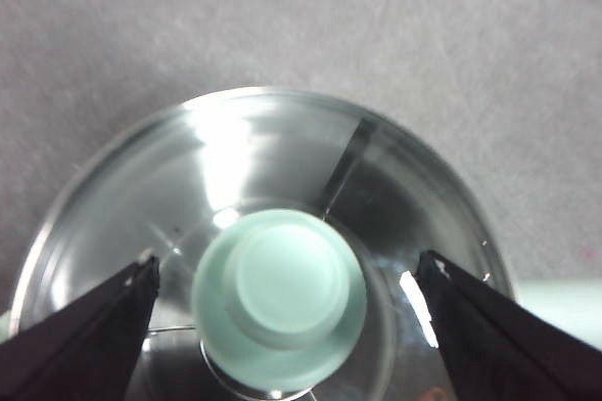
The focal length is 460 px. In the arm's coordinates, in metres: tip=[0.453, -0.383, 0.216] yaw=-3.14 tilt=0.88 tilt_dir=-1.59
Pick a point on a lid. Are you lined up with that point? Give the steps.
Lid: pixel (280, 295)
Going straight down, the gripper lands at: (293, 267)
Gap right in the image ≈ -0.004 m
Gap up in the image ≈ -0.011 m
Image right, in the arm's axes = (cos(yaw), sin(yaw)) = (cos(-3.14), sin(-3.14)) = (-1.000, -0.002)
Image up, in the arm's axes = (-sin(yaw), cos(yaw)) = (0.002, -1.000)
Move = gap right × image right + gap up × image up = -0.004 × (-1.000, -0.002) + (-0.011) × (0.002, -1.000) = (0.004, 0.011) m
Target = tip + move = (0.453, -0.383) + (0.004, 0.011) = (0.457, -0.372) m
Length of the move = √(0.004² + 0.011²) = 0.012 m
Lined up (within 0.02 m)? 0.012 < 0.02, so yes
